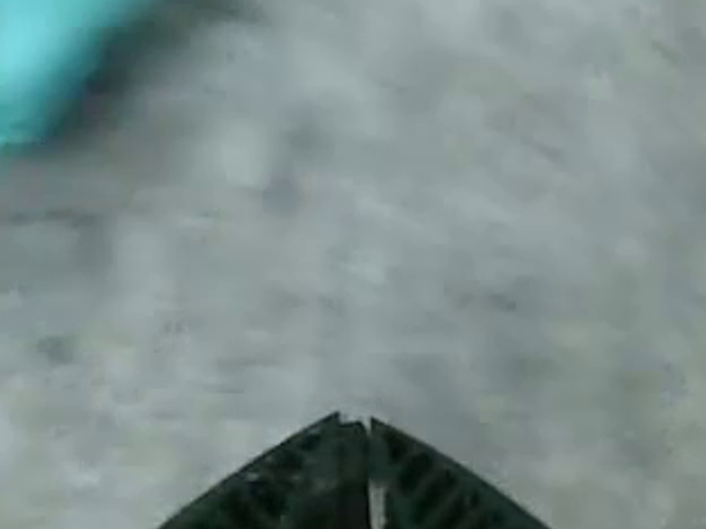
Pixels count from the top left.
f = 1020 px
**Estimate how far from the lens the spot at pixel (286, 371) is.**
About 14.1 centimetres from the camera.

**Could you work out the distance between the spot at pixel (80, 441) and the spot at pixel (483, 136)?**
About 6.9 centimetres, straight-line.

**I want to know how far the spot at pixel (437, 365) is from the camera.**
14.5 centimetres from the camera.

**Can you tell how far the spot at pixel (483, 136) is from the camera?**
Roughly 14.4 centimetres.

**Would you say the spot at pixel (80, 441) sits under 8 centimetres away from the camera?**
nope

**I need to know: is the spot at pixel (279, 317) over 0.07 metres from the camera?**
yep

